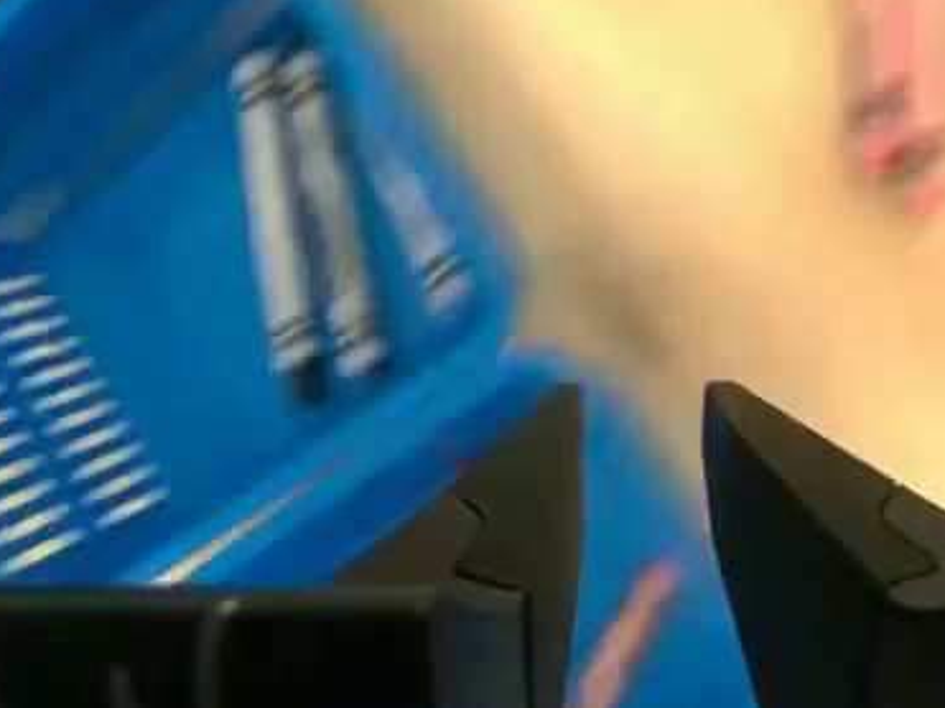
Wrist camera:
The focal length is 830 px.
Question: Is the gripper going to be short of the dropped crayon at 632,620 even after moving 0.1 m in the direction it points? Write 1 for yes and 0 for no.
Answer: 0

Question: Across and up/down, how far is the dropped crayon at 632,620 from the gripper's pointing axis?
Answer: right: 0.002 m / down: 0.083 m

